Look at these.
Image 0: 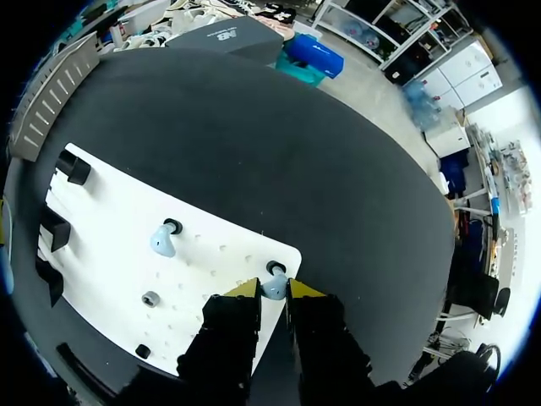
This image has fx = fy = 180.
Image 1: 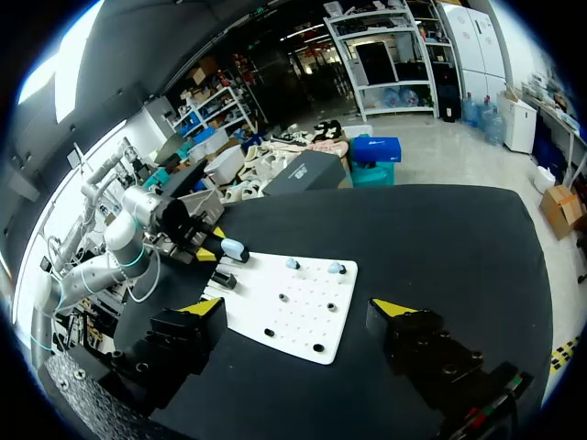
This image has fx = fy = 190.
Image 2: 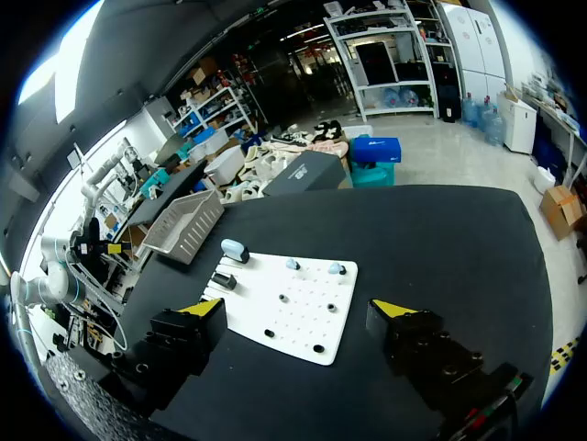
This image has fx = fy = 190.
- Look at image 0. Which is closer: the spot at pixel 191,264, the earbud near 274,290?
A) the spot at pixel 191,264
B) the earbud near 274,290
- B) the earbud near 274,290
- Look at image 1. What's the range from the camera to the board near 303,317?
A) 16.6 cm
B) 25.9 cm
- B) 25.9 cm
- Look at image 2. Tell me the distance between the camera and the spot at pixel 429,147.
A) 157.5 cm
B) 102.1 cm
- A) 157.5 cm
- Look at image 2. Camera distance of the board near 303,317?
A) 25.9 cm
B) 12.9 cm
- A) 25.9 cm
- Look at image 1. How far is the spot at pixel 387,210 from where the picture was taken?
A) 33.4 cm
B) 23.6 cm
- A) 33.4 cm
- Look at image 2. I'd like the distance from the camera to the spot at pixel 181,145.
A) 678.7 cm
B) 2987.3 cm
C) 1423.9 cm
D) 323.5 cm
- D) 323.5 cm
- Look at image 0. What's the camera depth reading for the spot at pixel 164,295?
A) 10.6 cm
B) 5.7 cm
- A) 10.6 cm
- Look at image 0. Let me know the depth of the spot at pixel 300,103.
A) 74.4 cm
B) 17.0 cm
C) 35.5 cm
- B) 17.0 cm
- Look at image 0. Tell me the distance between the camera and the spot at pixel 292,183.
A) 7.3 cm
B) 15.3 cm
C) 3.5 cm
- B) 15.3 cm
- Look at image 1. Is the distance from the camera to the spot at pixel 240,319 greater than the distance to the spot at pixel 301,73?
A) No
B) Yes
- A) No
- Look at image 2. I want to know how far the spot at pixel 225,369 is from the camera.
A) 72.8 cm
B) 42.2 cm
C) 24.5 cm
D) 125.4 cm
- C) 24.5 cm
